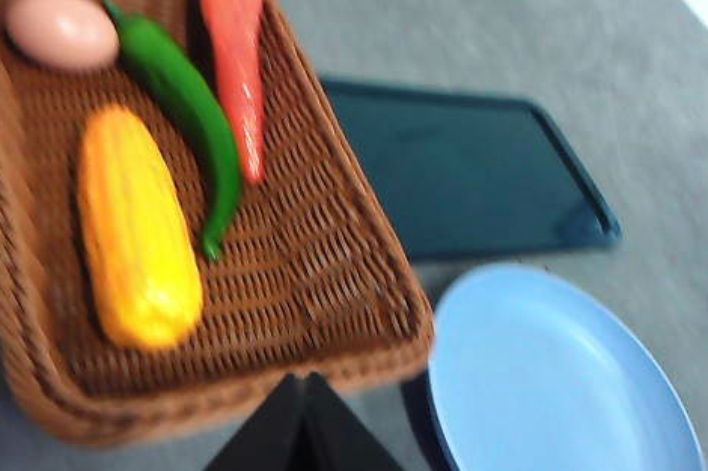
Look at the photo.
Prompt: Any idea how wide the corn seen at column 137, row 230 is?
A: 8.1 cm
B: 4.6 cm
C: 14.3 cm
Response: B

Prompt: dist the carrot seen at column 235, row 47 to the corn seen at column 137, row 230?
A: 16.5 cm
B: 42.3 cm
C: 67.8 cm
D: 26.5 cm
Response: A

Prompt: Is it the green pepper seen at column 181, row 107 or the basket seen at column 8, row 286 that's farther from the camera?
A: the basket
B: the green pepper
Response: B

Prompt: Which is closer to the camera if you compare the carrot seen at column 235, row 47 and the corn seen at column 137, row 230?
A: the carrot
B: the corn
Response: B

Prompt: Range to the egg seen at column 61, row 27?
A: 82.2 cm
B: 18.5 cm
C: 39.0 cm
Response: C

